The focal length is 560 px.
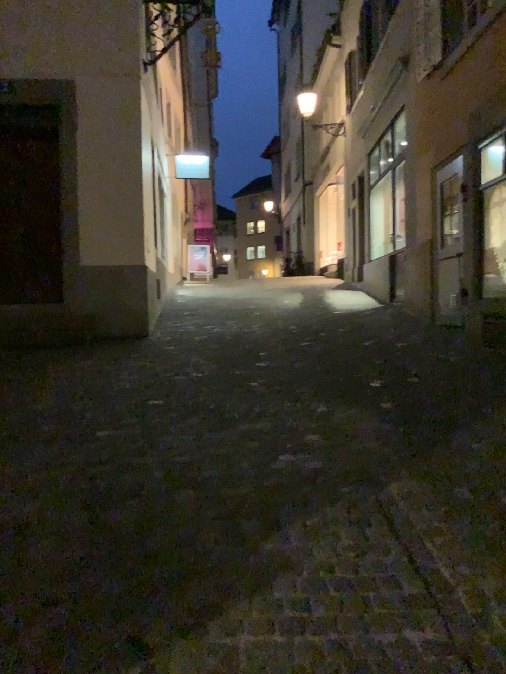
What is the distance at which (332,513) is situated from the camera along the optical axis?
2.59 meters

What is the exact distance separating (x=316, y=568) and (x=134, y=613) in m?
0.70

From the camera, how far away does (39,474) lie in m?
2.92

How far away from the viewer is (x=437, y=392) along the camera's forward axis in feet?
14.5

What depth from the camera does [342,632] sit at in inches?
71.1

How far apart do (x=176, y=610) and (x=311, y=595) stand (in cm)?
48

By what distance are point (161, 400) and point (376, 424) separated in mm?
1596

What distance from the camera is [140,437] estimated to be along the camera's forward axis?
3.47 m

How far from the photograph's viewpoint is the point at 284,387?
4.66m

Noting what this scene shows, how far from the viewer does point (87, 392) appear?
4.35 metres

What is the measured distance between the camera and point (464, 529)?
2438 mm

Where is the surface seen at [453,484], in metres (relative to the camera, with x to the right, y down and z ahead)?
(1.04, 0.80, 2.87)

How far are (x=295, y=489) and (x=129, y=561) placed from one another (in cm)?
95

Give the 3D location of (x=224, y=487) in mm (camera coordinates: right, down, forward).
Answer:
(-142, 803, 2834)

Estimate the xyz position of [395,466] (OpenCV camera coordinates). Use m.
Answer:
(0.80, 0.77, 3.12)

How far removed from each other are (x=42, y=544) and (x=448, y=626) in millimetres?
1566

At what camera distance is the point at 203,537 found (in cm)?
237
